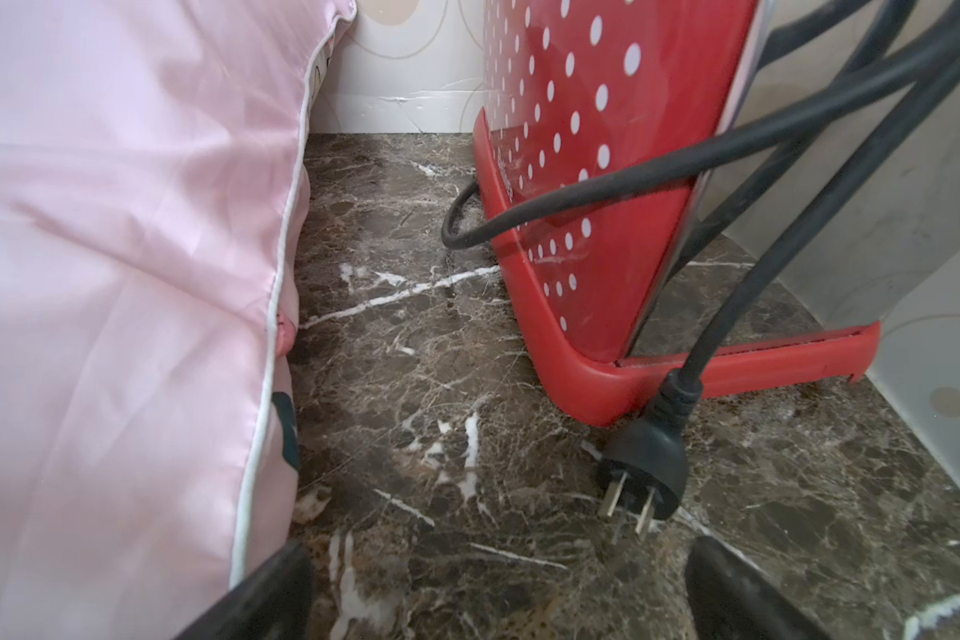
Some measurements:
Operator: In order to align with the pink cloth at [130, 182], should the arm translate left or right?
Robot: left
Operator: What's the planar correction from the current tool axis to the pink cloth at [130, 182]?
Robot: left by 5.0 inches, then up by 3.0 inches
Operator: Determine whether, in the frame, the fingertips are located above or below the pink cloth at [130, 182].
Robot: below
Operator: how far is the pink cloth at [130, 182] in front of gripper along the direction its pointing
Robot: roughly 3.0 inches
